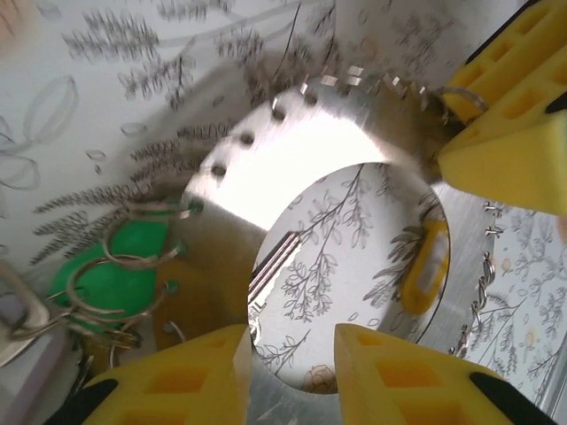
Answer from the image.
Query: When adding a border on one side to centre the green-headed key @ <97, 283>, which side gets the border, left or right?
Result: Left.
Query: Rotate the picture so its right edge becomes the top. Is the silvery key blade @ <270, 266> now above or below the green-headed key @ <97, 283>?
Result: Above.
